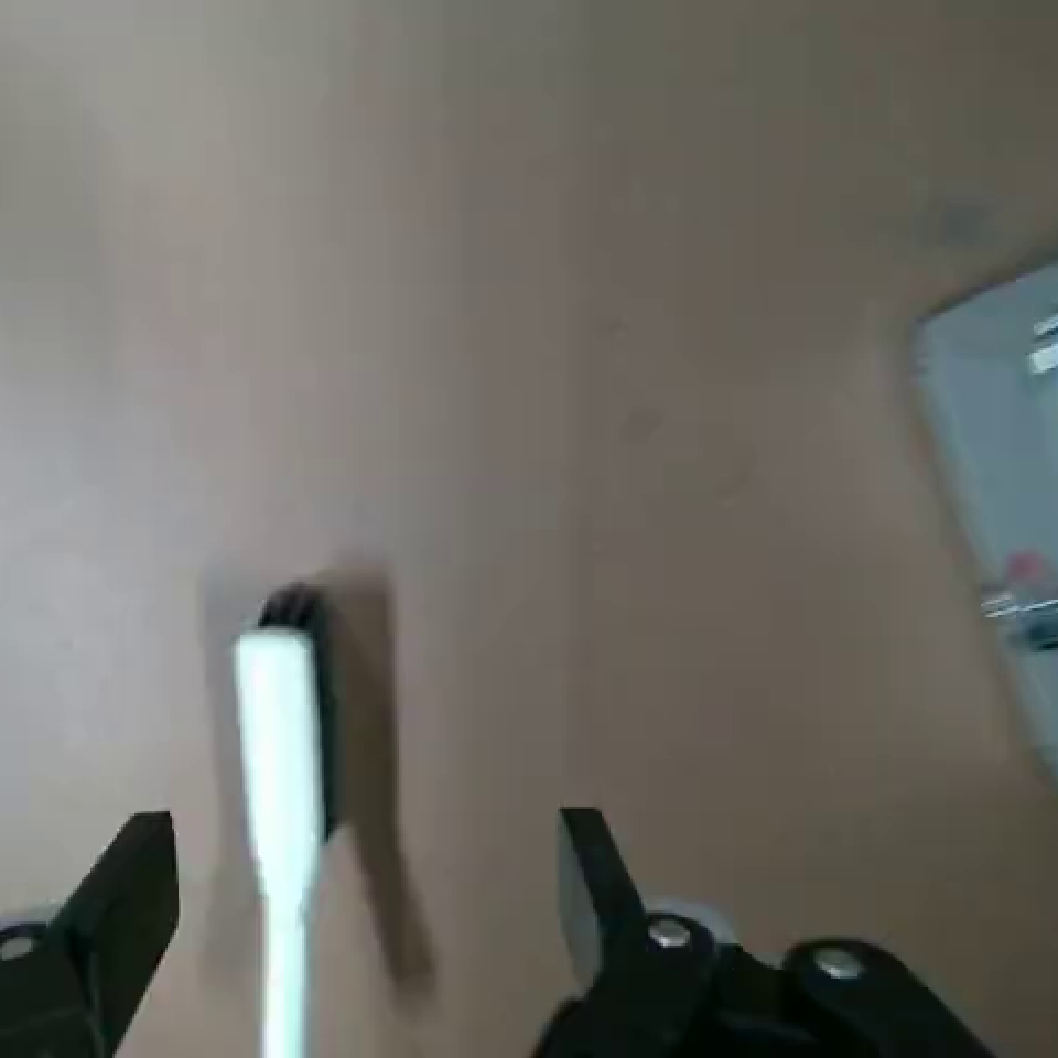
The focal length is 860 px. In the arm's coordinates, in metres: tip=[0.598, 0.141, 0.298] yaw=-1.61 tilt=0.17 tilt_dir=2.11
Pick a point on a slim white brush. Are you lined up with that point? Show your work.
Slim white brush: at (276, 682)
Going straight down, the gripper lands at: (484, 522)
Error right in the image ≈ -0.099 m
Error up in the image ≈ -0.073 m
Image right, in the arm's axes = (cos(yaw), sin(yaw)) = (cos(-1.61), sin(-1.61)) = (-0.039, -0.999)
Image up, in the arm's axes = (-sin(yaw), cos(yaw)) = (0.999, -0.039)
Move = error right * image right + error up * image up = -0.099 * (-0.039, -0.999) + (-0.073) * (0.999, -0.039) = (-0.069, 0.102) m
Goal = tip + move = (0.598, 0.141) + (-0.069, 0.102) = (0.529, 0.243) m
Length of the move = sqrt((-0.069)^2 + 0.102^2) = 0.123 m
Lined up (within 0.02 m)? 0.123 >= 0.02, so no
